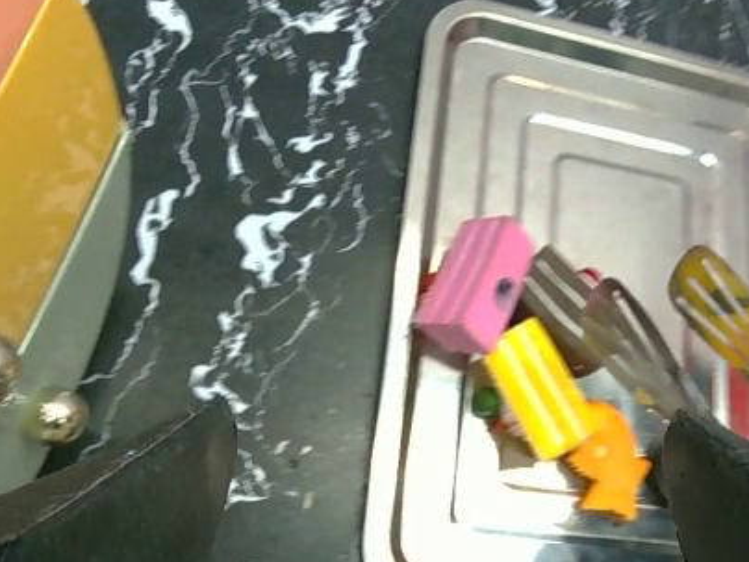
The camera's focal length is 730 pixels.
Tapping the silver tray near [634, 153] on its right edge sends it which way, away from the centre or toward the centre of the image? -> Toward the centre.
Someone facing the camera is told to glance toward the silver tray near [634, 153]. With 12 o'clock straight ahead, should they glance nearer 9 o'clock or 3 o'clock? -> 9 o'clock.
